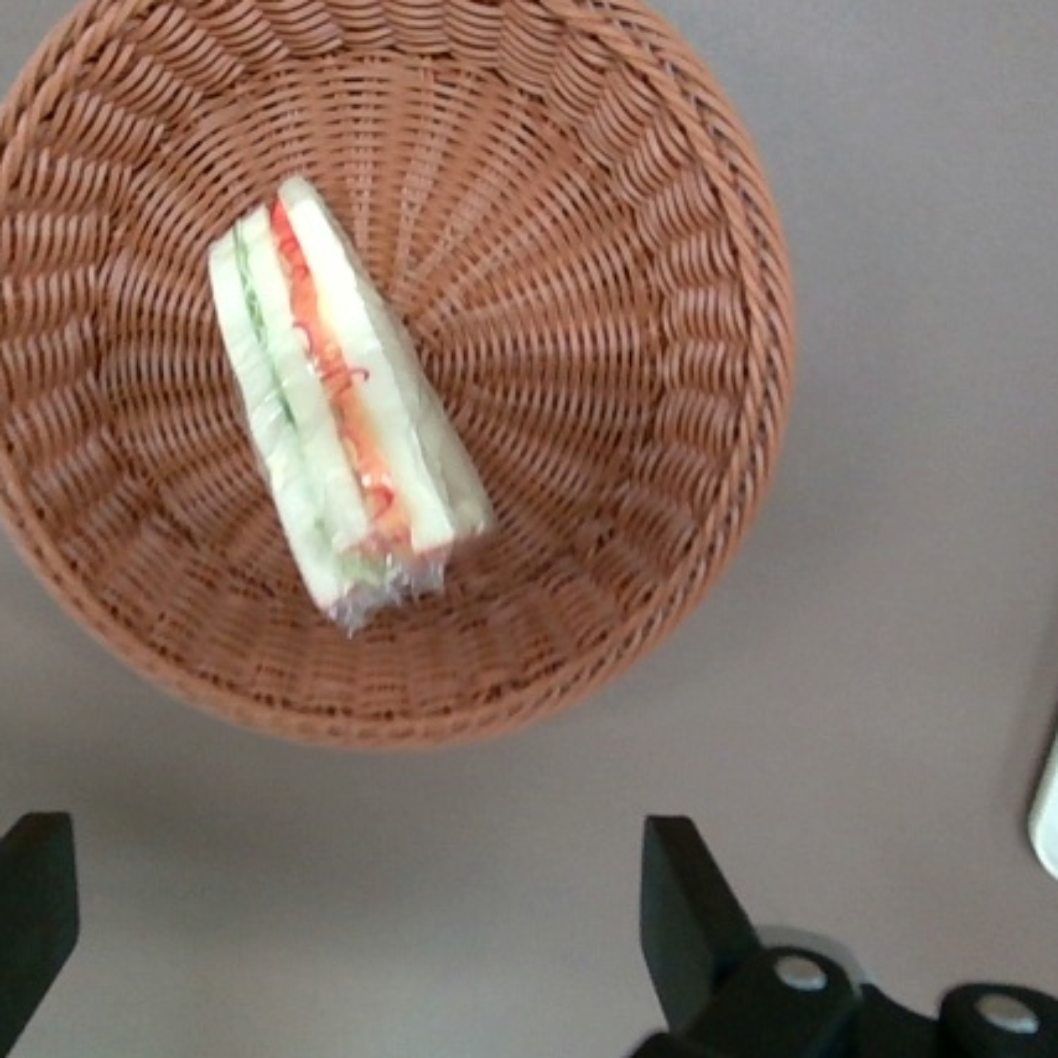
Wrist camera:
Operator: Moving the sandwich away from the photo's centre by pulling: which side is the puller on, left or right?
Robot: left
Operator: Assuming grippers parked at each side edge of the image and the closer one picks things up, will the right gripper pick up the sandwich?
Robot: no
